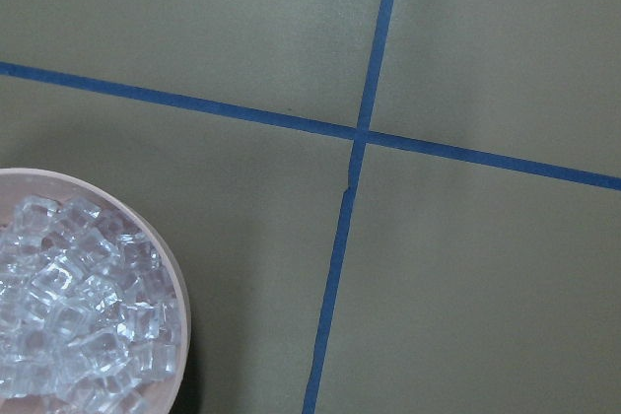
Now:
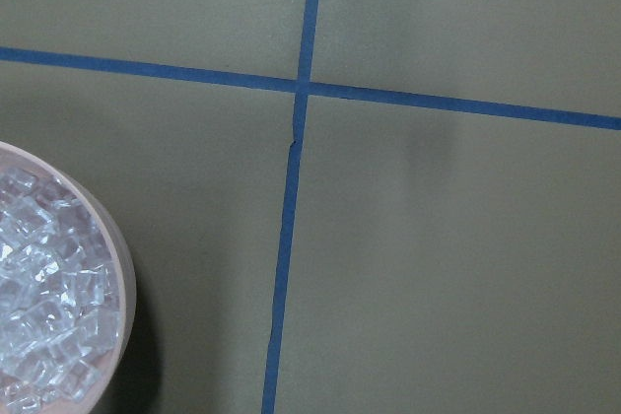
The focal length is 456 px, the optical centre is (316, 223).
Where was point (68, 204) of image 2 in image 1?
[132, 239]
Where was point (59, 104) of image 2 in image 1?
[124, 134]
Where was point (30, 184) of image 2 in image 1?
[95, 215]
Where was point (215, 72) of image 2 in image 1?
[277, 114]
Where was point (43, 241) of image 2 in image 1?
[105, 271]
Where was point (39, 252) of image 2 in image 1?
[101, 283]
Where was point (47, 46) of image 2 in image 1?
[117, 77]
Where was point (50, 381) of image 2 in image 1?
[100, 408]
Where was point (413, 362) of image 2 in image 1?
[447, 412]
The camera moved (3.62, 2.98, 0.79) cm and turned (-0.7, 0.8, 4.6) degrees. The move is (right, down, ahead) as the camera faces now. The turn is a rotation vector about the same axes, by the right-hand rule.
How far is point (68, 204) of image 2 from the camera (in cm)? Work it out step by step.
Same point in image 1: (132, 239)
Lens distortion: small
Corrected for the turn = (132, 239) rotated by (0.7, -0.8, -4.6) degrees = (126, 249)
Disparity in x = 126 - 68 = 58 px
Pixels from centre = 126 - 316 = -190 px
Depth = (focal length * move right - pixels from centre * move ahead) / disparity = (456 * 3.62 - (-190) * 0.79) / 58 = (1650.72 - (-150.1)) / 58 = 1800.82 / 58 = 31.0 cm
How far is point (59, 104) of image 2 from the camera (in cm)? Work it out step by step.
Same point in image 1: (124, 134)
Lens distortion: small
Corrected for the turn = (124, 134) rotated by (0.7, -0.8, -4.6) degrees = (109, 144)
Disparity in x = 109 - 59 = 50 px
Pixels from centre = 109 - 316 = -207 px
Depth = (focal length * move right - pixels from centre * move ahead) / disparity = (456 * 3.62 - (-207) * 0.79) / 50 = (1650.72 - (-163.53)) / 50 = 1814.25 / 50 = 36.3 cm
